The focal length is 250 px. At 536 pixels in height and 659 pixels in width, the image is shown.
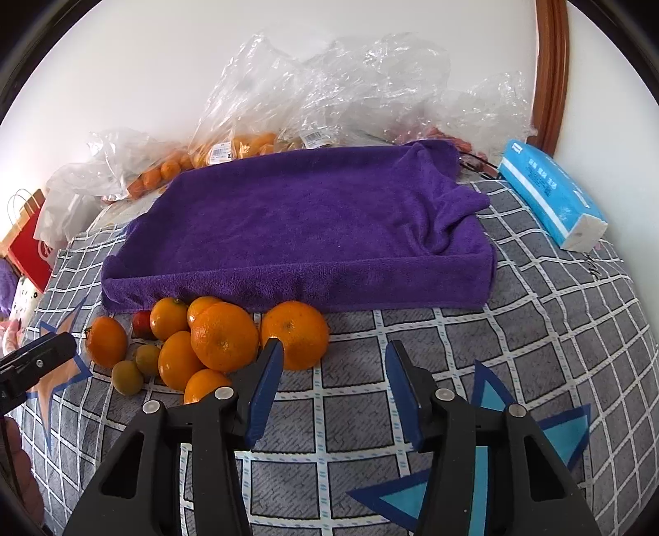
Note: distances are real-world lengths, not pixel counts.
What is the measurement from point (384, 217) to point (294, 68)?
0.30 metres

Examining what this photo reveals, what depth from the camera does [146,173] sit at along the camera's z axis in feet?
1.10

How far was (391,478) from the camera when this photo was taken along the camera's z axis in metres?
0.10

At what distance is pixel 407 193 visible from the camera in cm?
25.3

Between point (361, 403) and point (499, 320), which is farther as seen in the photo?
point (499, 320)

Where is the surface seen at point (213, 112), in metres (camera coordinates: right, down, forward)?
(-0.203, -0.282, 0.322)

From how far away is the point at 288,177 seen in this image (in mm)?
294

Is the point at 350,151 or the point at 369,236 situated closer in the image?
the point at 369,236

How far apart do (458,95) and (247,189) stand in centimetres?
40.5

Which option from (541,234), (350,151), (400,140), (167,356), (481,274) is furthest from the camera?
(400,140)

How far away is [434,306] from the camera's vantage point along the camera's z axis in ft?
0.54

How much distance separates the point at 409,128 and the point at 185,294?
33.6 centimetres

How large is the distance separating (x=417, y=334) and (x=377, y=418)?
6.0cm

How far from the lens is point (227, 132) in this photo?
1.113 ft

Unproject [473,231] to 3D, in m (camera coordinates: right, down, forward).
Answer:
(0.107, -0.038, 0.172)

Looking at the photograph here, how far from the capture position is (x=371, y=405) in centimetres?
12.9

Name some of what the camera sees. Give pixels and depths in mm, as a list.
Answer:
- purple towel (297, 230): 227 mm

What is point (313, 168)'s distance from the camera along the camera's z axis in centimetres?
29.2
